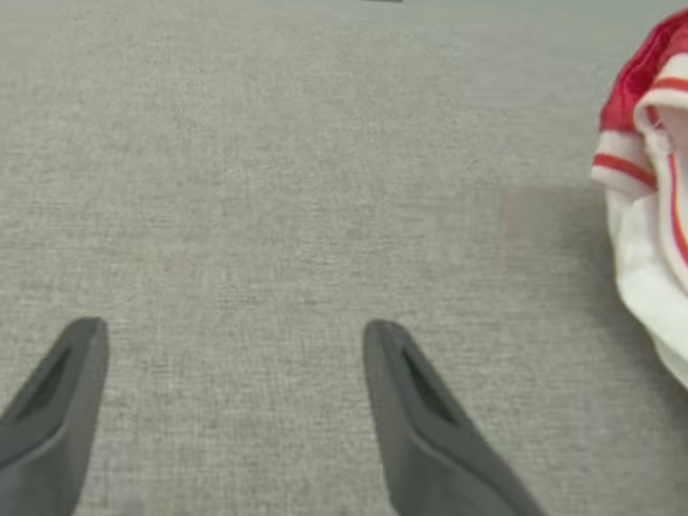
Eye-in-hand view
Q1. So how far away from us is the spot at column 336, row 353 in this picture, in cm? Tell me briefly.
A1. About 17.1cm from the camera.

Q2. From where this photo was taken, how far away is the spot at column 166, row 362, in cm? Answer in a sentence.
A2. The depth is 15.6cm.

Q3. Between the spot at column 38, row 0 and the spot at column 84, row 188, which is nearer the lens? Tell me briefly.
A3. The spot at column 84, row 188, I think.

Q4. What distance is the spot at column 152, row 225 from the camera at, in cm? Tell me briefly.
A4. Approximately 19.1cm.

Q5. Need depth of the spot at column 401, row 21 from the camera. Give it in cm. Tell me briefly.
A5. Around 35.3cm.

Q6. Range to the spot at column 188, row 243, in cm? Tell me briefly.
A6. Maybe 18.9cm.

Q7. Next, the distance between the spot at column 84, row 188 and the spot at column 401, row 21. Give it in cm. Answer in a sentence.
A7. It's about 21.7cm.

